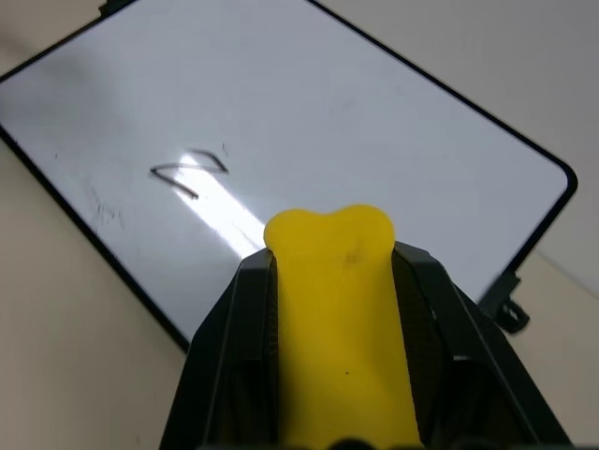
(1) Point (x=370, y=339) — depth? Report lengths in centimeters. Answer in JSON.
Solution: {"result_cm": 8.5}
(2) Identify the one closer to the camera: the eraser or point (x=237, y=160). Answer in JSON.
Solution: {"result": "eraser"}
